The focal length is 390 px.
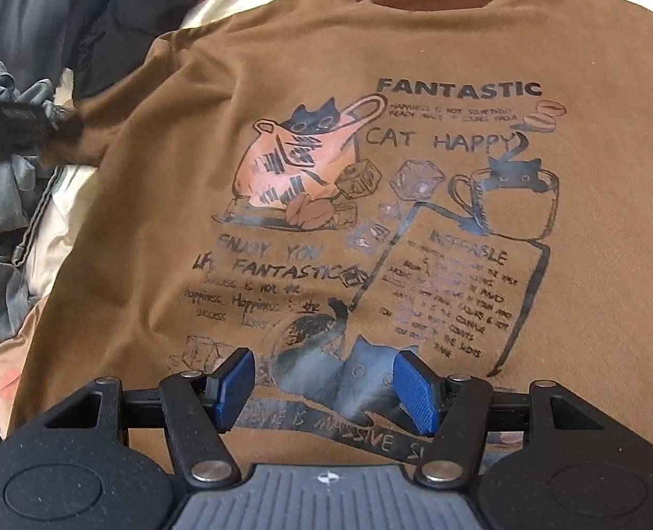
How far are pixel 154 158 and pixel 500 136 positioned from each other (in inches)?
9.92

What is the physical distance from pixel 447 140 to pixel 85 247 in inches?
10.56

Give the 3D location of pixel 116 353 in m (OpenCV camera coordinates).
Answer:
(-0.143, 0.060, 0.233)

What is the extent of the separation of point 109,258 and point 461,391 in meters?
0.27

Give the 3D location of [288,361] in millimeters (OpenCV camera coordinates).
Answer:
(-20, 52, 205)

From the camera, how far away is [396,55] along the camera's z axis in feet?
0.86

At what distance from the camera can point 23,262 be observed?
1.015 ft

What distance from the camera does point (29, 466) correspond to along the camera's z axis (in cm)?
4.5

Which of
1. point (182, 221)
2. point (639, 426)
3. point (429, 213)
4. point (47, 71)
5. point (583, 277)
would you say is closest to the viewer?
point (639, 426)

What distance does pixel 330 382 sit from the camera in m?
0.19

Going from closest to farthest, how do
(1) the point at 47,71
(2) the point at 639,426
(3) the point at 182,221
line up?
1. (2) the point at 639,426
2. (3) the point at 182,221
3. (1) the point at 47,71

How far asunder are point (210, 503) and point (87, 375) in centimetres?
25.4

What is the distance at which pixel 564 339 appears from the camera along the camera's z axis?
160mm

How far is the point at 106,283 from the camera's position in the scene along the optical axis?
0.855ft

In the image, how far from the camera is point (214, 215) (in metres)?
0.25

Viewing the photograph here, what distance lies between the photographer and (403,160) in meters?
0.23

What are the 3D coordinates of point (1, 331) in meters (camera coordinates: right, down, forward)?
(-0.327, 0.067, 0.287)

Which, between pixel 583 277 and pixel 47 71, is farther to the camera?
pixel 47 71

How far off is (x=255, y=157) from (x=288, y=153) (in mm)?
25

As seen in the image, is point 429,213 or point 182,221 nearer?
point 429,213

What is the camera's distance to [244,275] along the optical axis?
0.23m

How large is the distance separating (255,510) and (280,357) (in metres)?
0.16
